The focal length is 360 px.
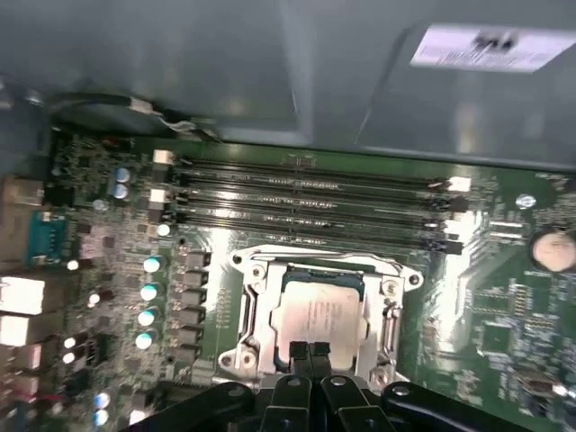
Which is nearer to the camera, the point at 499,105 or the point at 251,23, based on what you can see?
the point at 251,23

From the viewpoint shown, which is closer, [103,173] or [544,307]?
[544,307]

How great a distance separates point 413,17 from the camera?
0.234 ft

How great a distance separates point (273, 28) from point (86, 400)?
0.218 metres

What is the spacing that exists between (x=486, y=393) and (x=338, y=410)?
132mm

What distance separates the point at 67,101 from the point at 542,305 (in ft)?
0.787

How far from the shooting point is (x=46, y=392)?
7.61 inches

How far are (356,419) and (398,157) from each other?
0.135 metres

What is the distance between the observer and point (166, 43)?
9.8 cm

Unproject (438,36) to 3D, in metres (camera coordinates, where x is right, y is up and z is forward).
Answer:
(0.033, 0.040, 0.077)

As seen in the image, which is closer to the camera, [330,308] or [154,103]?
[154,103]

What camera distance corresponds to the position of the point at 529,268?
0.182 meters

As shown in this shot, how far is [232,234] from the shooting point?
19.5cm

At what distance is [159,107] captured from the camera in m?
0.158

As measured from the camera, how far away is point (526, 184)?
0.183 metres

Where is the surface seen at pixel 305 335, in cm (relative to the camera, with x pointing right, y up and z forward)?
(1.0, -5.9, 18.3)

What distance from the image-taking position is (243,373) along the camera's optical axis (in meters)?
0.192
